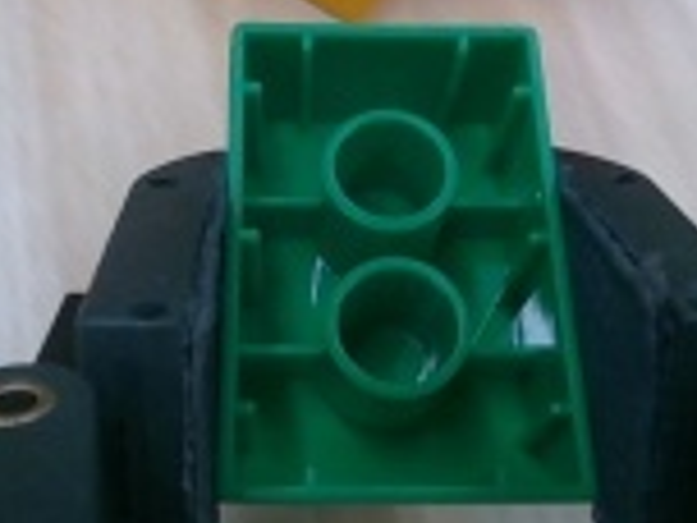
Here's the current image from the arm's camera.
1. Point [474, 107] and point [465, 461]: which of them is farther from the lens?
point [474, 107]
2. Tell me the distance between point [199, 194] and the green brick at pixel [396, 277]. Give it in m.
0.020
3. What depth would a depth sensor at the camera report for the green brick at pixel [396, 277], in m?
0.091
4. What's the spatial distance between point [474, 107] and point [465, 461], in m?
0.042
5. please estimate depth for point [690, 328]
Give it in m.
0.072
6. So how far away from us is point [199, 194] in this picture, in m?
0.092
